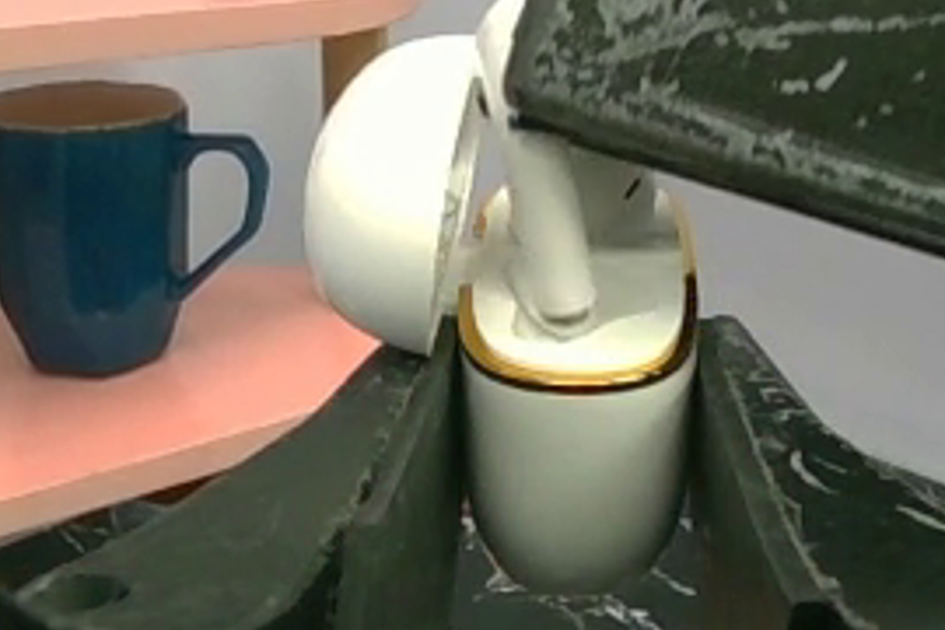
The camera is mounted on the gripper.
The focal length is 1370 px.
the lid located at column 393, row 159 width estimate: 0.015 m
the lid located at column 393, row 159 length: 0.029 m
